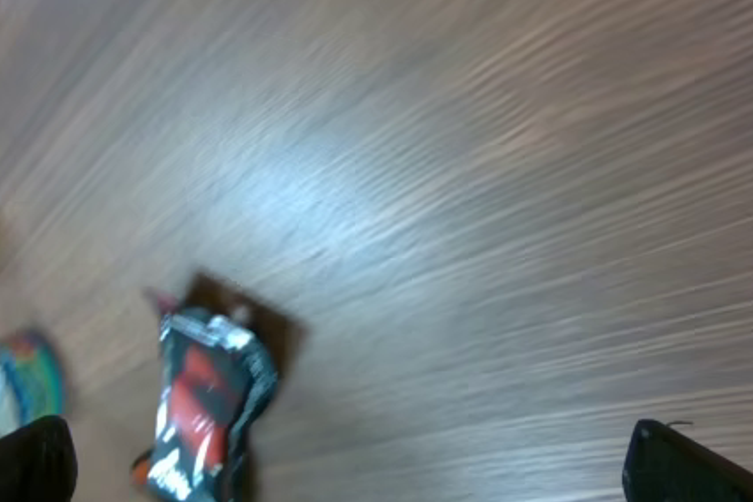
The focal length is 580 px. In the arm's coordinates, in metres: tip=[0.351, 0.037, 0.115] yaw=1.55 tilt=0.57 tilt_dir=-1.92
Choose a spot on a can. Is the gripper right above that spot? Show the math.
Can: at (11, 370)
Where the gripper would land: (539, 258)
Offset right in the picture: about -0.327 m
Offset up in the picture: about -0.126 m
Picture right, in the arm's axes = (cos(yaw), sin(yaw)) = (cos(1.55), sin(1.55)) = (0.021, 1.000)
Picture up, in the arm's axes = (-sin(yaw), cos(yaw)) = (-1.000, 0.021)
Move = offset right * picture right + offset up * picture up = -0.327 * (0.021, 1.000) + (-0.126) * (-1.000, 0.021) = (0.119, -0.330) m
Target = tip + move = (0.351, 0.037) + (0.119, -0.330) = (0.470, -0.293) m
Length of the move = sqrt(0.119^2 + (-0.330)^2) = 0.351 m
Lined up (within 0.02 m)? 0.351 >= 0.02, so no
